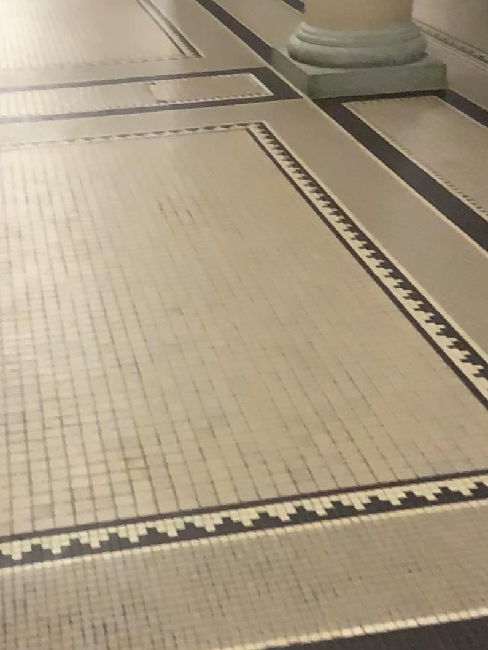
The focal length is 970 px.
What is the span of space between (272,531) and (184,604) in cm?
28

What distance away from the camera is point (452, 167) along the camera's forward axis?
404 centimetres

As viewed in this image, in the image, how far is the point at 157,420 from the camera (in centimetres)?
236

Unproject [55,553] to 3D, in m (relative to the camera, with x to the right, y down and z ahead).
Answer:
(-0.38, 0.46, 1.93)

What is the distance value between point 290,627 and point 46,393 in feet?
3.33

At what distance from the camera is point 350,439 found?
2.28 m

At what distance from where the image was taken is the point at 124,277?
10.2 ft

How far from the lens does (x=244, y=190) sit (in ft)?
12.5

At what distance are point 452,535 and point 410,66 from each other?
3.58 m

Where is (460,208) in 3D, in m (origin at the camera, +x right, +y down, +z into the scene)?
(0.78, -0.42, 3.62)

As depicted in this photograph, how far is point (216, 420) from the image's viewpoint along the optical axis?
2.35m

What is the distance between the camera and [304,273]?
3.12m

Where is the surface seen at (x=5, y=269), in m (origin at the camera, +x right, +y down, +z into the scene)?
(-0.78, -0.18, 3.17)

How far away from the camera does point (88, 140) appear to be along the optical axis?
14.4 ft

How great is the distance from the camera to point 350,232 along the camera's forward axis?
342 cm
